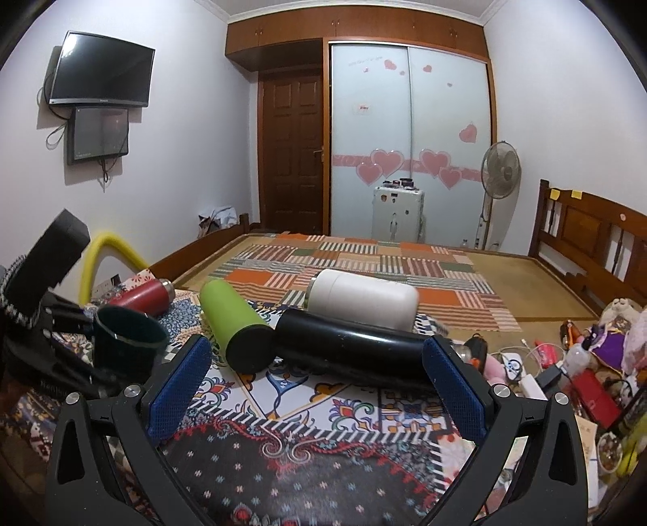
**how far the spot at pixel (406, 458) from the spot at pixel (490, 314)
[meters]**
0.713 meters.

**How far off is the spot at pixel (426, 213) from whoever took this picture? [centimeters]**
202.2 centimeters.

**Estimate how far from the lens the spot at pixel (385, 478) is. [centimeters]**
14.4 centimeters.

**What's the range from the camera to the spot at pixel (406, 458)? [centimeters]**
16.0 centimeters.

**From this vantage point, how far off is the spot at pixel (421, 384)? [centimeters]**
20.7 centimeters.

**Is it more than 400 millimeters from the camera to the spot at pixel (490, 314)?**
Yes.

